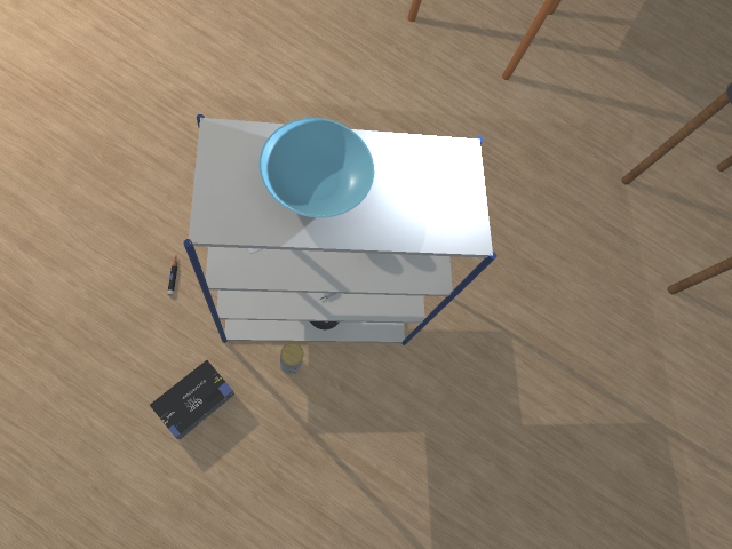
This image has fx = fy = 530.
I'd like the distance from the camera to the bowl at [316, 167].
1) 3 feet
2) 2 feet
1
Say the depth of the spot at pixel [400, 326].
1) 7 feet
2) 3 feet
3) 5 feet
3
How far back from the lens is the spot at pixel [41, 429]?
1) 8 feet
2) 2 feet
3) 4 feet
3
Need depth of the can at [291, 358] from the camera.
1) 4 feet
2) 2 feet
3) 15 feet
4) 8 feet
1
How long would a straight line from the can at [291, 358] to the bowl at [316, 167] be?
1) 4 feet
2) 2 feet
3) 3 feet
2
